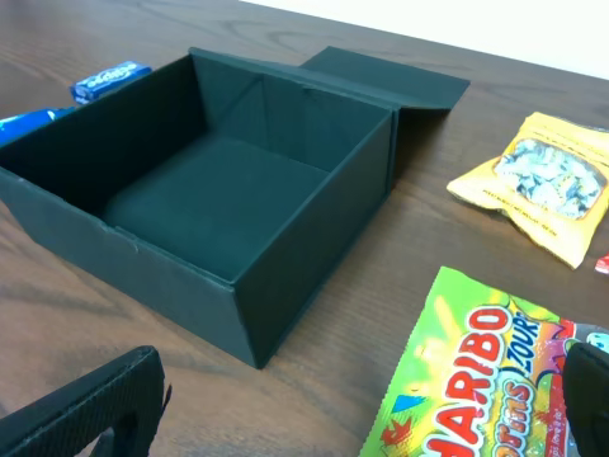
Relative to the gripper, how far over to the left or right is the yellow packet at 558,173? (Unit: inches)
Right by 6.4 inches
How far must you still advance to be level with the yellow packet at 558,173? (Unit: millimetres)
249 millimetres
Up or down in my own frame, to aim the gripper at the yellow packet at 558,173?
Down
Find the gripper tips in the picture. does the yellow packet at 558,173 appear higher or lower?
Higher
